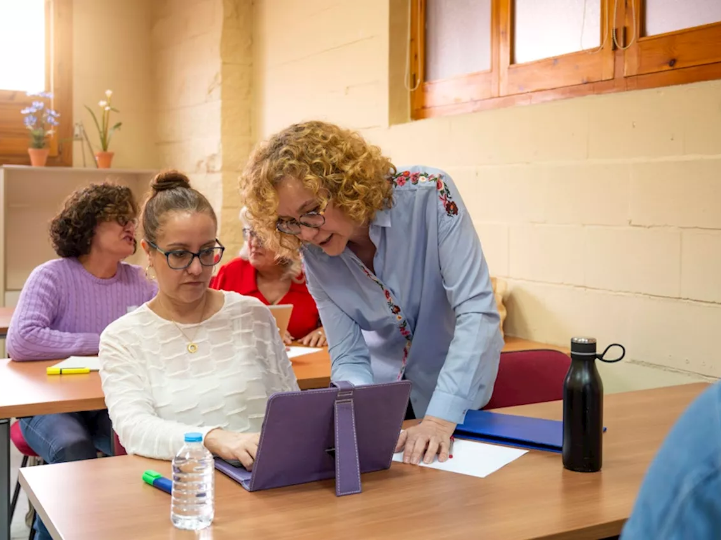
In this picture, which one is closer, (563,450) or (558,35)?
(563,450)

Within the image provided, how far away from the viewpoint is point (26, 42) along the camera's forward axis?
567cm

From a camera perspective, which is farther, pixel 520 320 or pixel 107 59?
pixel 107 59

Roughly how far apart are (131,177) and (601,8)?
3950 mm

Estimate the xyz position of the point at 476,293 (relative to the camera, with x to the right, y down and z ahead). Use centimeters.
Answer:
(26, 5, 186)

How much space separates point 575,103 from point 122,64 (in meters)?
4.03

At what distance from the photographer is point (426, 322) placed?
81.2 inches

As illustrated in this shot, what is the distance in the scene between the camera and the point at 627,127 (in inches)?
107

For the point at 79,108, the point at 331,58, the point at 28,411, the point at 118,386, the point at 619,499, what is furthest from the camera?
the point at 79,108

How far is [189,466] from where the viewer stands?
131cm

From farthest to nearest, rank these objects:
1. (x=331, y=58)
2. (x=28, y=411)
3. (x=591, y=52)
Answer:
1. (x=331, y=58)
2. (x=591, y=52)
3. (x=28, y=411)

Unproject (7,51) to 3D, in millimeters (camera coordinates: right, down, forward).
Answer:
(-2360, -1460, 5599)

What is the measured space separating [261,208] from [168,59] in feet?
14.2

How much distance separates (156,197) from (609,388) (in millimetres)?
1709

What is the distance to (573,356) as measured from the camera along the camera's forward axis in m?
1.50

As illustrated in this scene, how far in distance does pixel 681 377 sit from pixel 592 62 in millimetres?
1160

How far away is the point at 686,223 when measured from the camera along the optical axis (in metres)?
2.55

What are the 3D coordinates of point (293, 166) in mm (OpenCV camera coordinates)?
(-143, -222, 1792)

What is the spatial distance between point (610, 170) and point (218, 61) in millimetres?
2992

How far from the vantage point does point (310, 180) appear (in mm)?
1781

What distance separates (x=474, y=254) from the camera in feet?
6.27

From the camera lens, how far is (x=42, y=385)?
245cm

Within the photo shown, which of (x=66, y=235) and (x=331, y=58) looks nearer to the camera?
(x=66, y=235)
